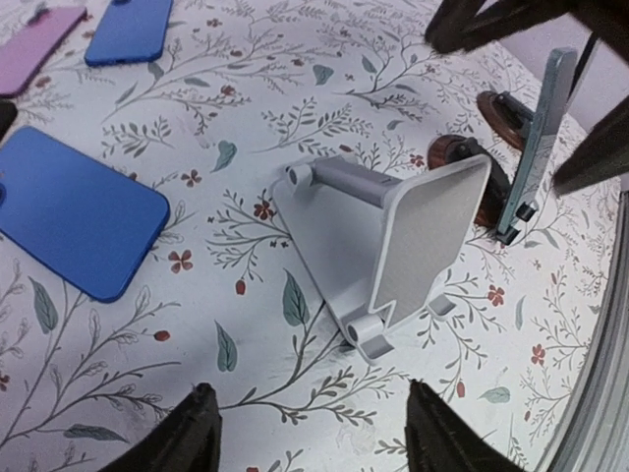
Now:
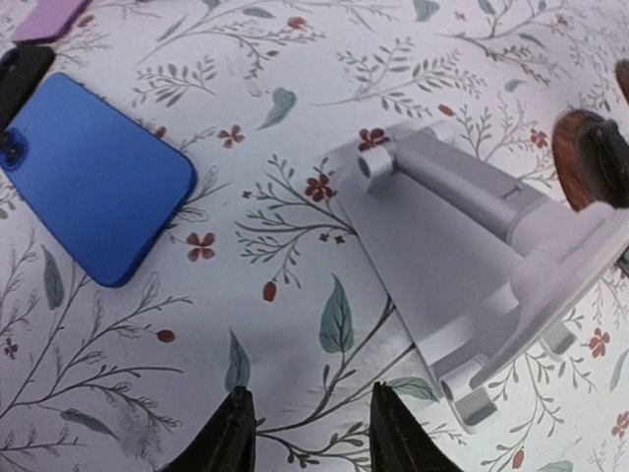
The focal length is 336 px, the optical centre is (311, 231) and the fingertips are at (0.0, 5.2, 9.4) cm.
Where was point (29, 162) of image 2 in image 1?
[10, 202]
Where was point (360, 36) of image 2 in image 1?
[276, 99]
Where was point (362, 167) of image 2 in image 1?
[291, 176]
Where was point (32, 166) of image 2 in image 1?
[14, 205]
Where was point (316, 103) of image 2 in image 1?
[252, 151]
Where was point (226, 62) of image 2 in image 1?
[178, 122]
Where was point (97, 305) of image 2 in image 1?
[93, 321]
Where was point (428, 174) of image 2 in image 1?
[336, 177]
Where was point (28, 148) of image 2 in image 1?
[6, 191]
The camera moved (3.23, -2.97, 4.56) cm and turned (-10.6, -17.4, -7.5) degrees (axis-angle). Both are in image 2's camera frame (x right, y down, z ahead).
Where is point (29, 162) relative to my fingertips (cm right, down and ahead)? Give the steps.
In image 1: (10, 202)
Lens distortion: large, but it has little effect on this depth
Corrected for the turn = (10, 202) rotated by (10.6, 17.4, 7.5) degrees = (159, 121)
Disparity in x = 159 - 29 = 130 px
Pixels from centre = 159 - 311 = -152 px
Depth = (focal length * move right - pixels from centre * move ahead) / disparity = (336 * 3.23 - (-152) * 4.56) / 130 = (1085.28 - (-693.12)) / 130 = 1778.4 / 130 = 13.7 cm
Right of the camera ~ -15.5 cm
Down from the camera ~ -3.8 cm
From the fingertips = (right, down, depth) - fingertips = (-15.5, -3.8, 13.7) - (0.0, 5.2, 9.4) = (-15.5, -9.0, 4.3) cm
Between the fingers? no
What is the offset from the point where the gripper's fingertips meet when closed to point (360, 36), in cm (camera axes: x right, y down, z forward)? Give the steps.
In image 1: (276, 99)
Lens distortion: too large to triangulate
Depth ~ 17.4 cm
Right of the camera ~ 2.9 cm
Down from the camera ~ -11.4 cm
From the fingertips = (right, down, depth) - fingertips = (2.9, -11.4, 17.4) - (0.0, 5.2, 9.4) = (2.9, -16.6, 8.0) cm
Between the fingers? no
